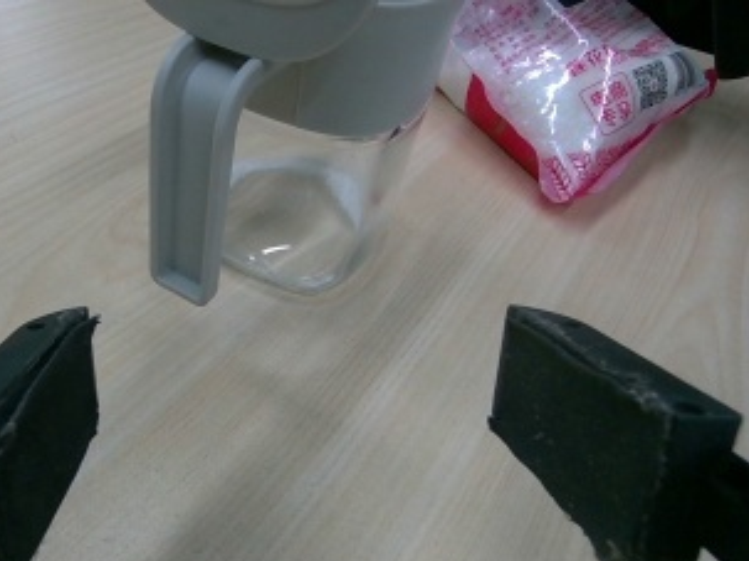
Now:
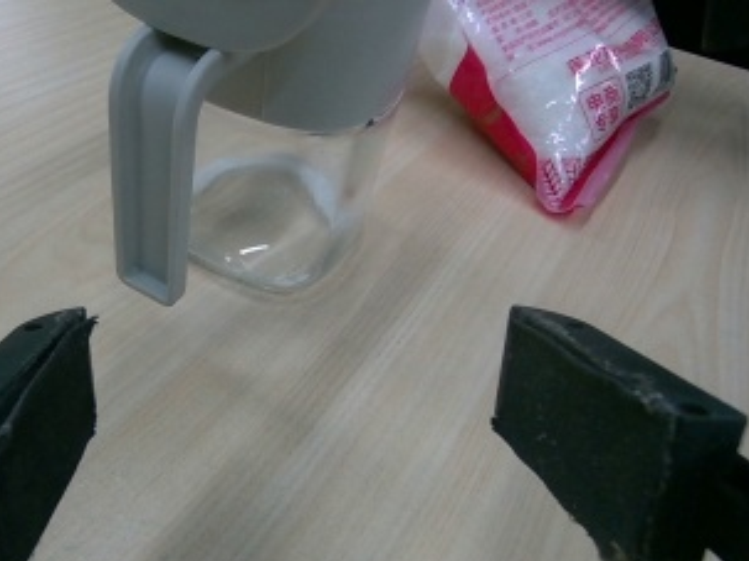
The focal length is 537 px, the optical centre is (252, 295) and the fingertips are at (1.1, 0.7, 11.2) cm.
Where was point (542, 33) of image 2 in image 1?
[540, 44]
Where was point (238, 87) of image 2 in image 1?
[273, 94]
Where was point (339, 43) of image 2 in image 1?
[373, 53]
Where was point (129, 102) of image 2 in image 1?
[170, 108]
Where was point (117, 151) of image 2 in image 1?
[156, 156]
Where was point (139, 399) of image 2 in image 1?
[171, 396]
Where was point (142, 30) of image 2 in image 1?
[184, 39]
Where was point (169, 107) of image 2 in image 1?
[211, 113]
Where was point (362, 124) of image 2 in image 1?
[390, 131]
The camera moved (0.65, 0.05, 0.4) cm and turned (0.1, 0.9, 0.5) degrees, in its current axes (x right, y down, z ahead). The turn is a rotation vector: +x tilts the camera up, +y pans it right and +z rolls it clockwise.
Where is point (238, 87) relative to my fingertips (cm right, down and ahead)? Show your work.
Match in image 1: (273, 94)
Lens distortion: small
Without the rotation = (273, 94) rotated by (-0.1, -0.9, -0.5) degrees = (263, 95)
Parallax in x = 263 - 238 = 25 px
Pixels from centre = 263 - 252 = 11 px
Depth = (focal length * move right - pixels from centre * move ahead) / parallax = (537 * 0.65 - 11 * 0.4) / 25 = (349.05 - 4.4) / 25 = 344.65 / 25 = 13.8 cm
Right of the camera = (x - centre x) * depth / focal length = (238 - 252) * 13.8 / 537 = -0.4 cm
Down from the camera = (y - centre y) * depth / focal length = (87 - 295) * 13.8 / 537 = -5.3 cm
Offset = (right, down, depth) - fingertips = (-0.4, -5.3, 13.8) - (1.1, 0.7, 11.2) = (-1.5, -6.0, 2.6) cm
If I closed now, would that point be between the fingertips? no
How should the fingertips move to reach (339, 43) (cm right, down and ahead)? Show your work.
Match in image 1: (373, 53)
Lens distortion: small
Without the rotation = (373, 53) rotated by (-0.1, -0.9, -0.5) degrees = (362, 54)
Parallax in x = 362 - 339 = 23 px
Pixels from centre = 362 - 252 = 110 px
Depth = (focal length * move right - pixels from centre * move ahead) / parallax = (537 * 0.65 - 110 * 0.4) / 23 = (349.05 - 44) / 23 = 305.05 / 23 = 13.3 cm
Right of the camera = (x - centre x) * depth / focal length = (339 - 252) * 13.3 / 537 = 2.2 cm
Down from the camera = (y - centre y) * depth / focal length = (43 - 295) * 13.3 / 537 = -6.2 cm
Offset = (right, down, depth) - fingertips = (2.2, -6.2, 13.3) - (1.1, 0.7, 11.2) = (1.1, -6.9, 2.1) cm
If I closed now, would that point be between the fingertips? no
